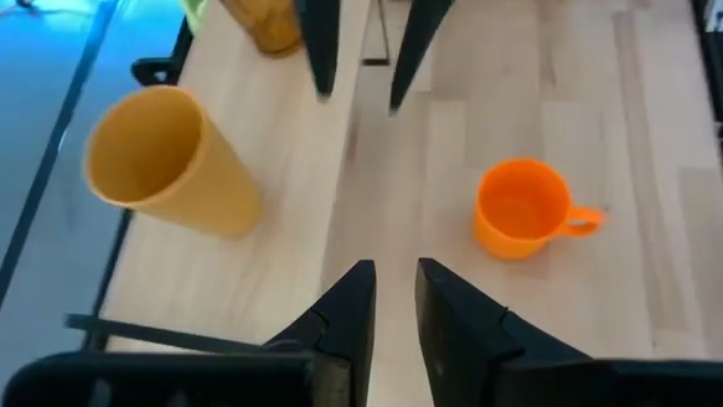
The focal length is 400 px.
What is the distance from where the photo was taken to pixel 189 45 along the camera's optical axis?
1.998ft

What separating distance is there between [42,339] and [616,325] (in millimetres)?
1836

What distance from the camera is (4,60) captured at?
2.02m

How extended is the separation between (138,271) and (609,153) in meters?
0.51

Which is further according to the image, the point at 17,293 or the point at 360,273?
the point at 17,293

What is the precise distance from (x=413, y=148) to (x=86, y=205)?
1650mm

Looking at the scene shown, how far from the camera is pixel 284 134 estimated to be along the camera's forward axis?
14.95 inches

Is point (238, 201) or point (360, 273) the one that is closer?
point (360, 273)

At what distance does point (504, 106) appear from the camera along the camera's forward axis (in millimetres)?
511

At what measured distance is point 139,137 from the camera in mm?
270

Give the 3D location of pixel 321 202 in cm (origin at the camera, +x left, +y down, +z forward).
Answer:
(3.4, 0.0, 34.8)

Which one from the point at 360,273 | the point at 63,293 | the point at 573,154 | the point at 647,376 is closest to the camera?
the point at 647,376

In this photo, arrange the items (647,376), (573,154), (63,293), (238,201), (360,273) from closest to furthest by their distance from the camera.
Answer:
1. (647,376)
2. (360,273)
3. (238,201)
4. (573,154)
5. (63,293)

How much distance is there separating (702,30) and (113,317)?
0.72m

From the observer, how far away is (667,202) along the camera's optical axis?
1.422 feet

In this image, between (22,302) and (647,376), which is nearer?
(647,376)

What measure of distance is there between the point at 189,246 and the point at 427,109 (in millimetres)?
337

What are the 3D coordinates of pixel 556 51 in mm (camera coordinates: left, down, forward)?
(-254, -198, 525)

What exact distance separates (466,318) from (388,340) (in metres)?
0.39

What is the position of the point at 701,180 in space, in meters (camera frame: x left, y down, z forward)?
(-0.371, -0.025, 0.436)

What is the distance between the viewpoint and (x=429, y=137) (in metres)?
0.52

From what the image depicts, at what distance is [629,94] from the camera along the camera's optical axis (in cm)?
48.5

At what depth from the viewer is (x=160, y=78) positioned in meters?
0.61
